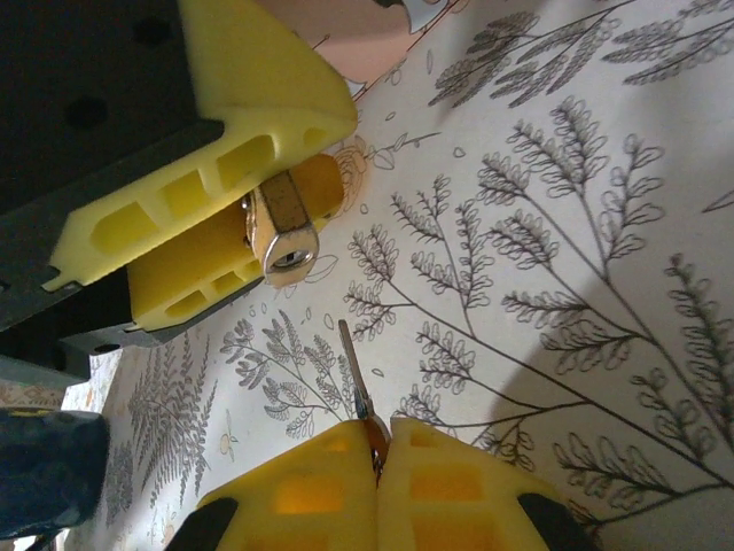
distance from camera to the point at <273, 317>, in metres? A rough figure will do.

Somewhere near 0.17 m.

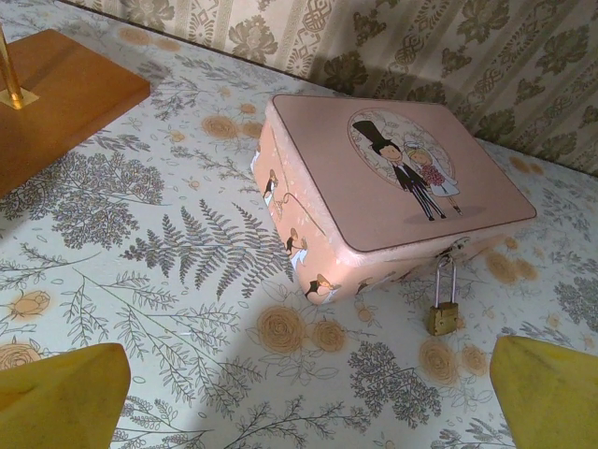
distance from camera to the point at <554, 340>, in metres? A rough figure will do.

Somewhere near 0.39 m.

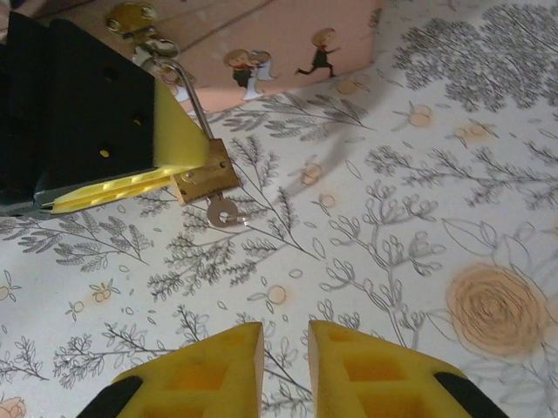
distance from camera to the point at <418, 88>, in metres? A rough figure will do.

Somewhere near 0.20 m.

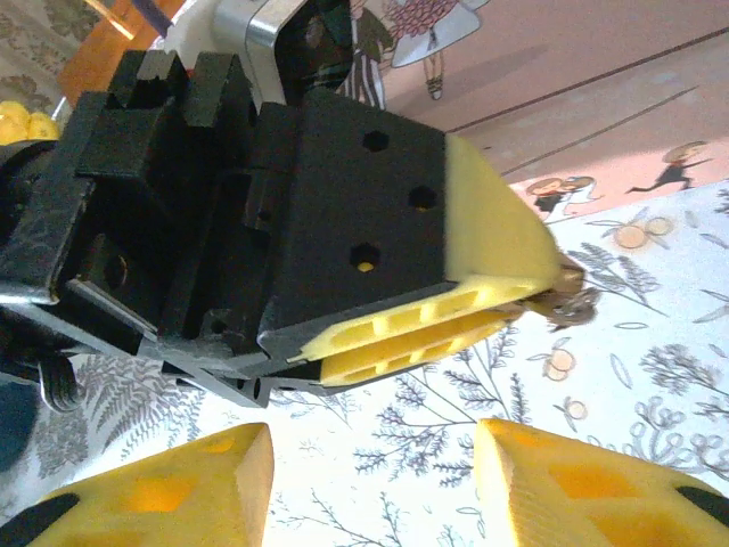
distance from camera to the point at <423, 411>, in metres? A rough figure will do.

Somewhere near 0.21 m.

